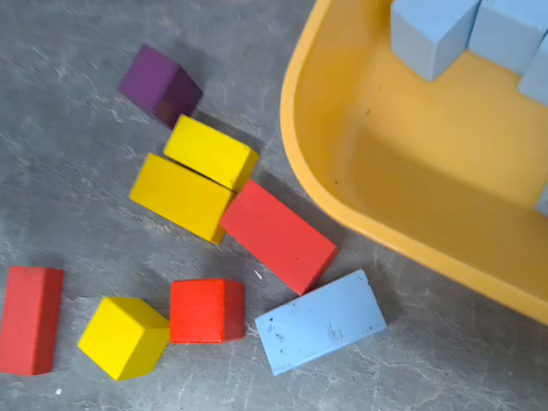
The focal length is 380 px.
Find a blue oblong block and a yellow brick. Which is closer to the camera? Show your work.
Blue oblong block: pixel (329, 316), depth ≈ 18.5 cm
Yellow brick: pixel (173, 191), depth ≈ 21.7 cm
Depths: 18.5 < 21.7
Closer to the camera: blue oblong block
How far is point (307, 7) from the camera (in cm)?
22.7
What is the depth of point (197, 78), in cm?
24.0
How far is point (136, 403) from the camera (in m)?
0.221
